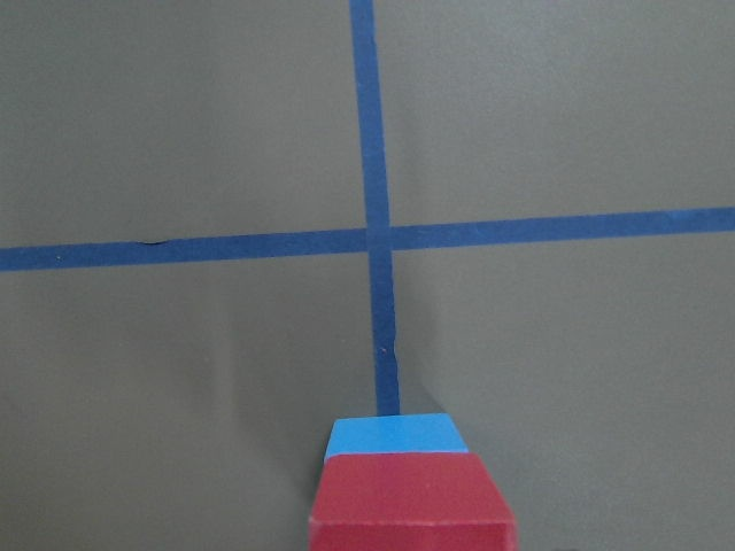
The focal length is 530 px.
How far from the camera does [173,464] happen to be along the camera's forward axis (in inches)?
9.00

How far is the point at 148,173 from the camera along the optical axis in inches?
8.98

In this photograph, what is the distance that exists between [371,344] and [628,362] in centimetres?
10.9

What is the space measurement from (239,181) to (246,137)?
1.9cm

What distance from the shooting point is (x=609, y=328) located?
0.224 metres

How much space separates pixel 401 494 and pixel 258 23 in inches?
7.63

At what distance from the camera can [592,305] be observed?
0.737 ft

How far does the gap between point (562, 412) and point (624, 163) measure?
4.26 inches

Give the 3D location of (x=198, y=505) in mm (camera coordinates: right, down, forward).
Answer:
(-73, 98, 229)

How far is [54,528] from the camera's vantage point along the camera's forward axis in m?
0.230

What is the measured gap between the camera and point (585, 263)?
0.737ft

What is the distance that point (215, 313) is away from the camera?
0.747 ft

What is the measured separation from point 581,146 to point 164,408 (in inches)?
8.23

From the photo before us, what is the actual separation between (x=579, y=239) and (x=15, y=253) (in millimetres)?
241

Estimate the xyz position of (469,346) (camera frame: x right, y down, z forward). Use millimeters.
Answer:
(43, 29, 226)

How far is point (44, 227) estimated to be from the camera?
0.229 meters

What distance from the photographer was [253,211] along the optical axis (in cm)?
22.7

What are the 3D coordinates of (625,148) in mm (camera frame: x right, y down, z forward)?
(108, -54, 224)
